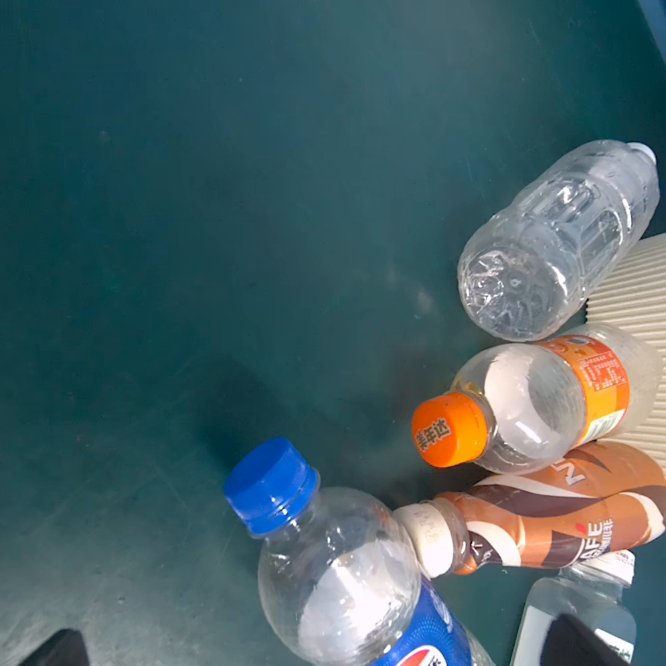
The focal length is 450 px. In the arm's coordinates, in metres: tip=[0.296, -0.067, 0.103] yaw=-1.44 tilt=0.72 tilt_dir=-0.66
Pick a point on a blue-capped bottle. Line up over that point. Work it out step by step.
Blue-capped bottle: at (355, 611)
Going straight down, the gripper lands at: (176, 525)
Error right in the image ≈ 0.046 m
Error up in the image ≈ -0.022 m
Image right, in the arm's axes = (cos(yaw), sin(yaw)) = (cos(-1.44), sin(-1.44)) = (0.130, -0.991)
Image up, in the arm's axes = (-sin(yaw), cos(yaw)) = (0.991, 0.130)
Move = error right × image right + error up × image up = 0.046 × (0.130, -0.991) + (-0.022) × (0.991, 0.130) = (-0.016, -0.048) m
Goal = tip + move = (0.296, -0.067) + (-0.016, -0.048) = (0.280, -0.115) m
Length of the move = √((-0.016)² + (-0.048)²) = 0.051 m
Lined up before the move (within 0.02 m)? 0.051 ≥ 0.02, so no
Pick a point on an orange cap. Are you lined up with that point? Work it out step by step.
Orange cap: at (449, 424)
Going straight down, the gripper lands at: (176, 525)
Error right in the image ≈ 0.104 m
Error up in the image ≈ 0.034 m
Image right, in the arm's axes = (cos(yaw), sin(yaw)) = (cos(-1.44), sin(-1.44)) = (0.130, -0.991)
Image up, in the arm's axes = (-sin(yaw), cos(yaw)) = (0.991, 0.130)
Move = error right × image right + error up × image up = 0.104 × (0.130, -0.991) + 0.034 × (0.991, 0.130) = (0.047, -0.099) m
Goal = tip + move = (0.296, -0.067) + (0.047, -0.099) = (0.343, -0.166) m
Length of the move = √(0.047² + (-0.099)²) = 0.110 m
Lined up (within 0.02 m)? 0.110 ≥ 0.02, so no
